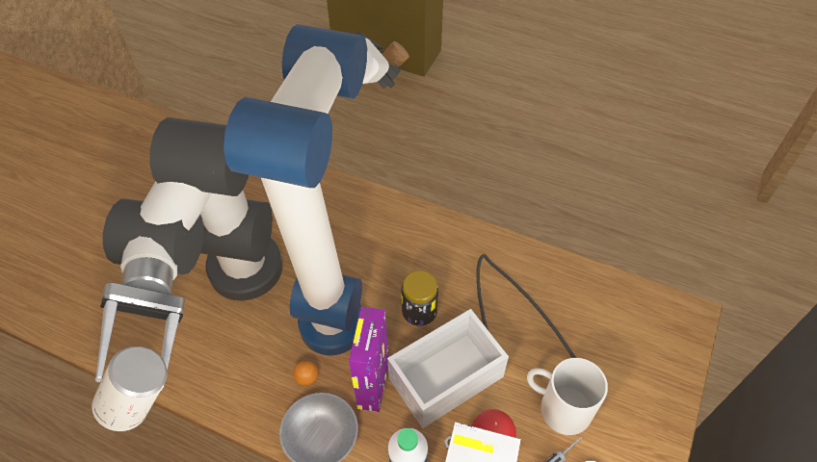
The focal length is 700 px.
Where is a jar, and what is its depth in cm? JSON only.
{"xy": [419, 297], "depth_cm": 119.1}
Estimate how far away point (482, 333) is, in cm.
117.9
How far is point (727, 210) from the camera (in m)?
2.360
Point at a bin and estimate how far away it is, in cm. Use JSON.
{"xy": [446, 368], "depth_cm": 121.8}
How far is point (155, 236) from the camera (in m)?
1.062
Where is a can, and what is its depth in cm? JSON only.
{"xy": [129, 388], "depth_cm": 88.4}
